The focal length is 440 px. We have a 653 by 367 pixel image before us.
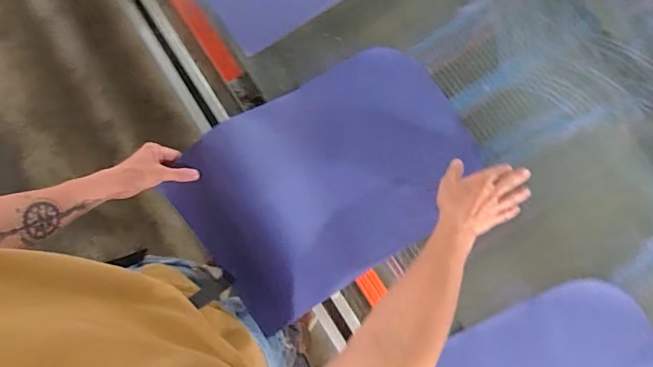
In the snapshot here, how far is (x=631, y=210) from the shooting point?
0.715m

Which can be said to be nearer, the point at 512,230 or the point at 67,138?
the point at 512,230

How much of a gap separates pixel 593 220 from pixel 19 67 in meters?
2.010

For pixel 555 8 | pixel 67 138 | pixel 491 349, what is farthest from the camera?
pixel 67 138

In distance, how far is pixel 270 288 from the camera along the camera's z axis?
70.2 cm

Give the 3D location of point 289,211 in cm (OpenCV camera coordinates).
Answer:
(-6.1, 4.6, 72.3)

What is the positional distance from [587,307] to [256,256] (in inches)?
20.71

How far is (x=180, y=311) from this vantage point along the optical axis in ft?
1.642

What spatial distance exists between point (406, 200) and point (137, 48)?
1454 millimetres

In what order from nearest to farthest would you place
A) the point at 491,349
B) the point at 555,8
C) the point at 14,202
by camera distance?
the point at 14,202, the point at 491,349, the point at 555,8

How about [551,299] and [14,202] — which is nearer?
[14,202]

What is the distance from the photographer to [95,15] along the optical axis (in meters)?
1.754

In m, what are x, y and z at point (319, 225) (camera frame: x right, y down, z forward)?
(-0.011, 0.068, 0.721)

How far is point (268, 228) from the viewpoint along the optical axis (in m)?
0.714

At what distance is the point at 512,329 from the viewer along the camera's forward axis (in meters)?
0.686

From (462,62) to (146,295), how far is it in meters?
0.626

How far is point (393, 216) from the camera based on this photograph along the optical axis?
0.721 metres

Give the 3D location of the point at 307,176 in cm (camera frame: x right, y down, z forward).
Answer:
(-3.1, -1.2, 73.5)

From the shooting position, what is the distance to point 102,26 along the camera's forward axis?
1747 mm

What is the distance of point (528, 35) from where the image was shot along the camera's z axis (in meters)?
0.787

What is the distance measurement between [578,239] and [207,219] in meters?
0.608

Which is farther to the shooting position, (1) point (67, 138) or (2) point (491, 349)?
(1) point (67, 138)

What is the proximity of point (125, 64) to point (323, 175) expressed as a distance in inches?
52.90
